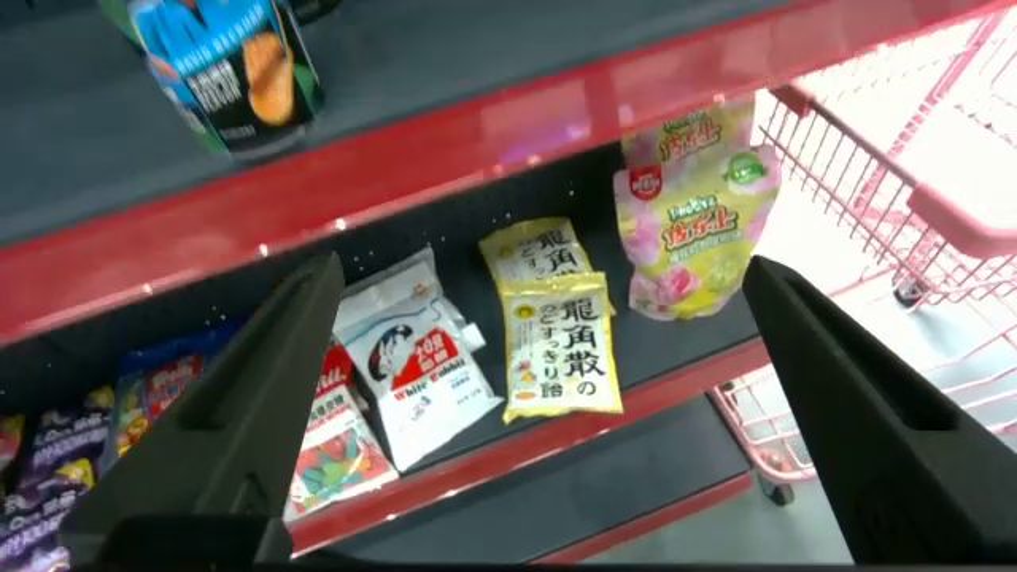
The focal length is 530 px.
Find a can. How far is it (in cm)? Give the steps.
Pixel: (231, 69)
Endpoints: (163, 92), (300, 40)
Size in pixels = sqrt((300 - 163)^2 + (92 - 40)^2) = 147 px
Real size ≈ 6.1 cm
Depth = focal length * real size / size in pixels = 530 * 6.1 / 147 = 22.0 cm
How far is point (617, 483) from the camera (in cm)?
92.5
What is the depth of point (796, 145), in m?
0.633
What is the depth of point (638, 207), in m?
0.551
